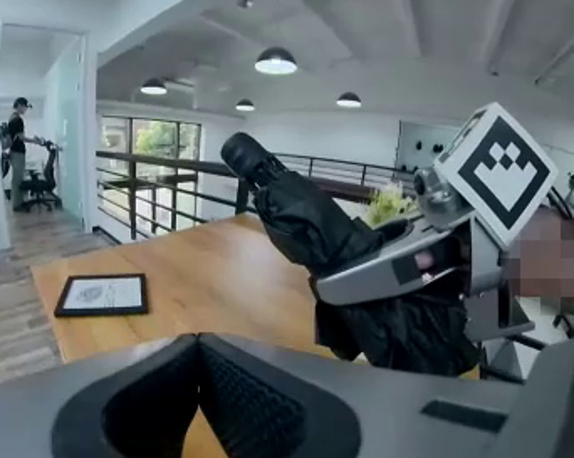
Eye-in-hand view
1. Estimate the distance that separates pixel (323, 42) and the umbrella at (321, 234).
Approx. 5.92 metres.
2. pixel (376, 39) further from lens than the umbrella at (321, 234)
Yes.
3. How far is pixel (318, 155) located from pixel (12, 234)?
Approx. 7.20 metres.
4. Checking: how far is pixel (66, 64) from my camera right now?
Approx. 1.84 metres.
